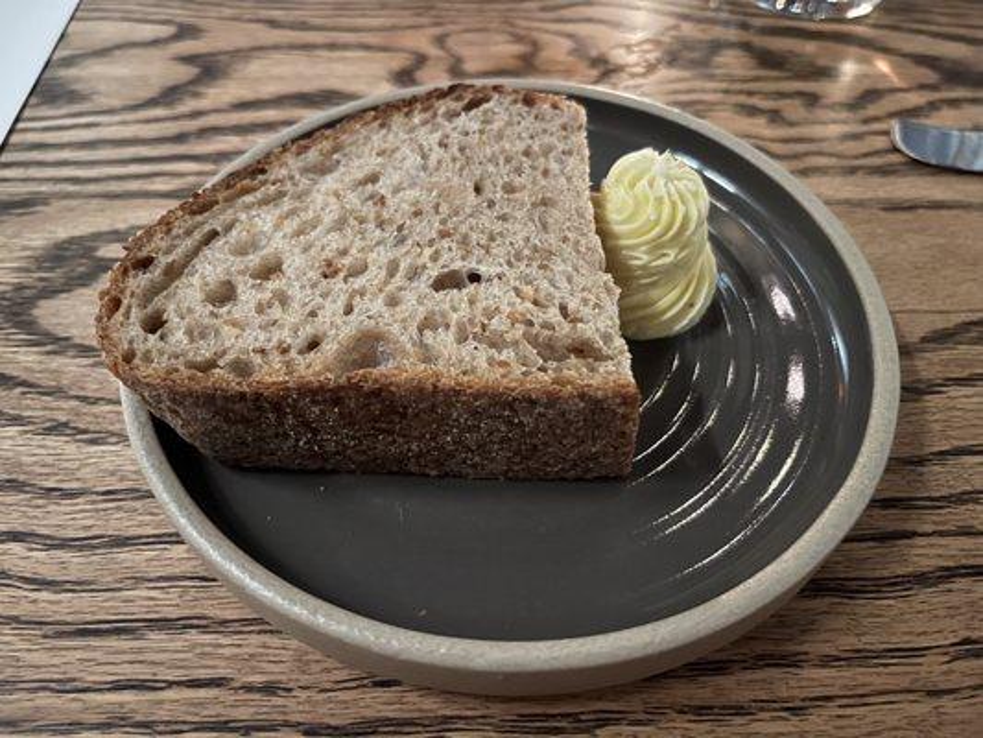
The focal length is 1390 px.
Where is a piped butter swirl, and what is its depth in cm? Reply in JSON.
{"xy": [657, 242], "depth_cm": 31.4}
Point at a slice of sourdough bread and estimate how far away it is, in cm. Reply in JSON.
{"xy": [388, 299], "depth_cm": 29.7}
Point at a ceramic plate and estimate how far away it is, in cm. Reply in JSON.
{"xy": [594, 547], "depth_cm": 28.1}
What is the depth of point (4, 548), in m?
0.29
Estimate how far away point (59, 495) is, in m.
0.30
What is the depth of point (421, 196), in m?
0.32
